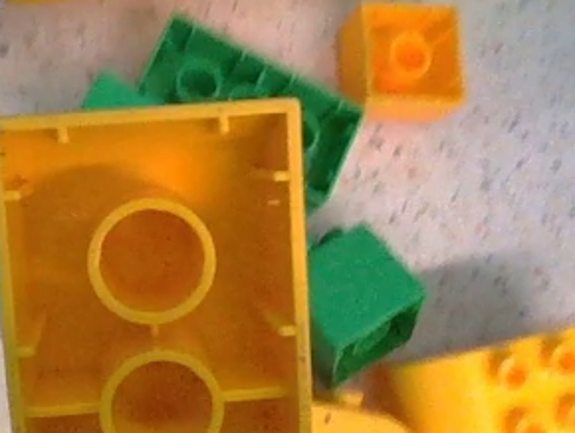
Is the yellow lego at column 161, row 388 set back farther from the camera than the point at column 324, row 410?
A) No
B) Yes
A
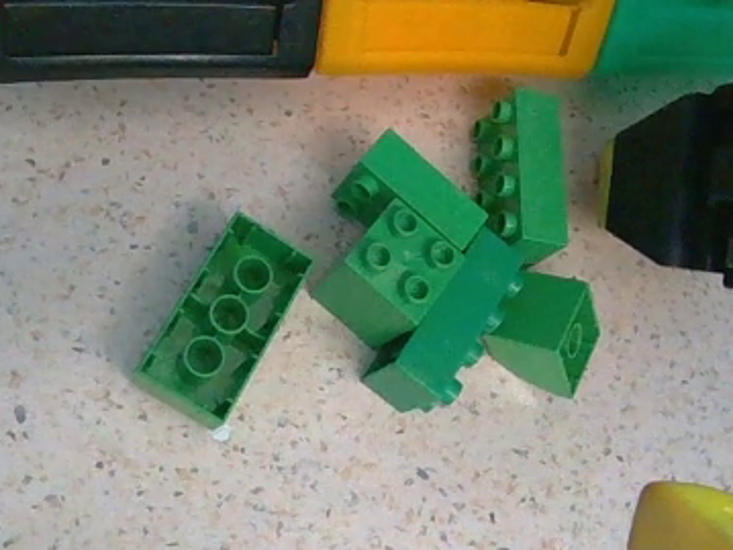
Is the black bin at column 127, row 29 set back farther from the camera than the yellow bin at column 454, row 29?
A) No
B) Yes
A
